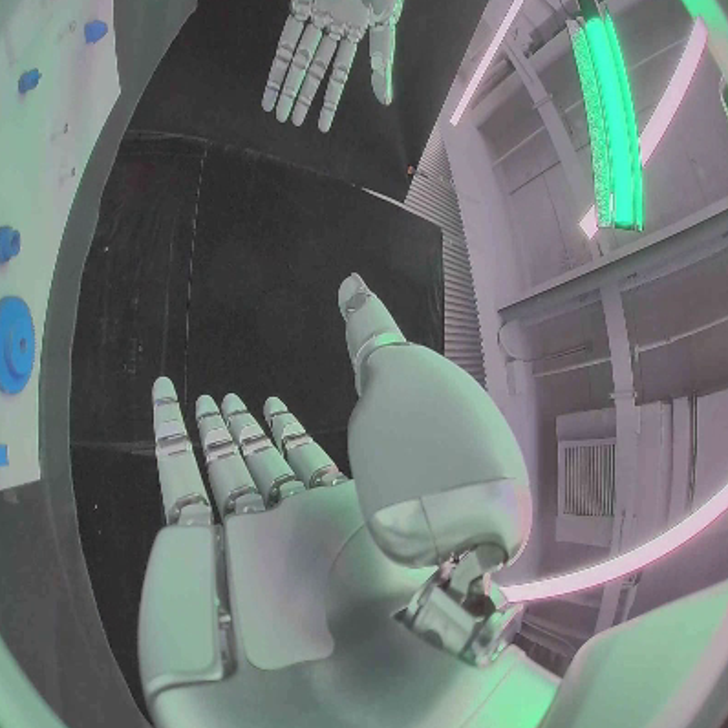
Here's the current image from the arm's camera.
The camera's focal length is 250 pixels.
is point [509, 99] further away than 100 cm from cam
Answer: Yes
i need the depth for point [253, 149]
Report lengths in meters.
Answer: 0.626 m from the camera.
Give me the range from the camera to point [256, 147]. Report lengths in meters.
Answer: That's 0.628 m.
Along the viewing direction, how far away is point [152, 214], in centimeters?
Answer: Estimated at 50.7 cm.
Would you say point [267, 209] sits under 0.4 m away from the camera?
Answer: No
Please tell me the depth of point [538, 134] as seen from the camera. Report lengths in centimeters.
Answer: Close to 167.8 cm.
